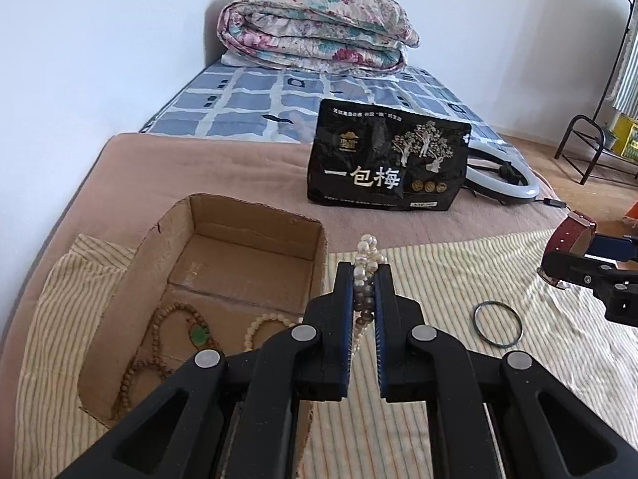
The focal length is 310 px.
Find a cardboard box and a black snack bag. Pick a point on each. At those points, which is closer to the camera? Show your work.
Cardboard box: pixel (233, 258), depth ≈ 32.3 cm
Black snack bag: pixel (375, 156), depth ≈ 43.6 cm
Comparison: 32.3 < 43.6
Closer to the camera: cardboard box
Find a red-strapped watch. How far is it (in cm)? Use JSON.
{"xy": [573, 236], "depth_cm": 17.3}
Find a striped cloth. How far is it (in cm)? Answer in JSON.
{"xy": [453, 274], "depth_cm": 38.3}
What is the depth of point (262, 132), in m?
0.610
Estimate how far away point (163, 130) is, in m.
0.558
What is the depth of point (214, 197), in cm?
31.3
